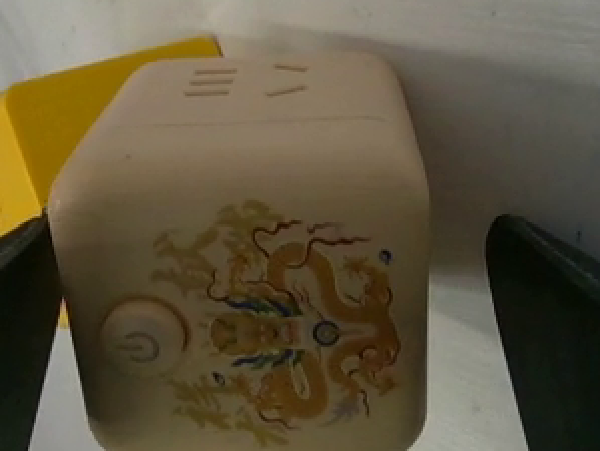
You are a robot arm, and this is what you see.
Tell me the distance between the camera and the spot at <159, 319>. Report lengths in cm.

Around 12.0 centimetres

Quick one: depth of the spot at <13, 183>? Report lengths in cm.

Around 17.9 centimetres

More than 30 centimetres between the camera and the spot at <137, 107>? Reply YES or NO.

NO

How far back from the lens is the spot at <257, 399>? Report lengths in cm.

Around 12.5 centimetres

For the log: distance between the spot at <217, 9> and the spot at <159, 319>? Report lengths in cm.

Around 10.3 centimetres

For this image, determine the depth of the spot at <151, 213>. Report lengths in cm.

Around 11.3 centimetres

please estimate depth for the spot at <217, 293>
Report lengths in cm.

Around 11.8 centimetres

